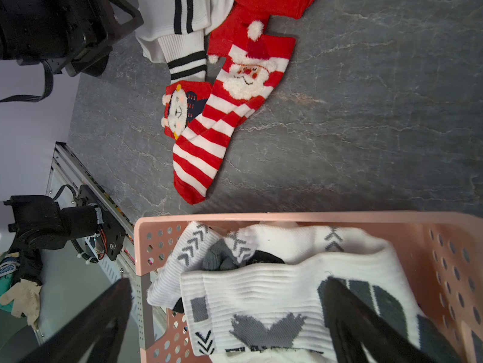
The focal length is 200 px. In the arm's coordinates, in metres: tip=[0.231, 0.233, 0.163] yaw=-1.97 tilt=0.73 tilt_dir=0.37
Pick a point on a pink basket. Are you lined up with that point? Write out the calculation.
Pink basket: at (456, 257)
Spot straight below the gripper: (285, 242)
Error right in the image ~ 0.102 m
Error up in the image ~ 0.007 m, after correcting for the viewing angle (in raw pixels, the point is below the landing spot)
Image right, in the arm's axes = (cos(yaw), sin(yaw)) = (cos(-1.97), sin(-1.97)) = (-0.389, -0.921)
Image up, in the arm's axes = (-sin(yaw), cos(yaw)) = (0.921, -0.389)
Move = error right * image right + error up * image up = 0.102 * (-0.389, -0.921) + 0.007 * (0.921, -0.389) = (-0.033, -0.097) m
Target = tip + move = (0.231, 0.233) + (-0.033, -0.097) = (0.198, 0.136) m
Length of the move = sqrt((-0.033)**2 + (-0.097)**2) = 0.102 m
Lined up (within 0.02 m)? 0.102 >= 0.02, so no
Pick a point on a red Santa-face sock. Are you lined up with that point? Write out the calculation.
Red Santa-face sock: at (251, 73)
Spot straight below the gripper: (285, 242)
Error right in the image ~ -0.052 m
Error up in the image ~ 0.171 m
Image right, in the arm's axes = (cos(yaw), sin(yaw)) = (cos(-1.97), sin(-1.97)) = (-0.389, -0.921)
Image up, in the arm's axes = (-sin(yaw), cos(yaw)) = (0.921, -0.389)
Move = error right * image right + error up * image up = -0.052 * (-0.389, -0.921) + 0.171 * (0.921, -0.389) = (0.178, -0.019) m
Target = tip + move = (0.231, 0.233) + (0.178, -0.019) = (0.409, 0.214) m
Length of the move = sqrt(0.178**2 + (-0.019)**2) = 0.179 m
Lined up (within 0.02 m)? 0.179 >= 0.02, so no
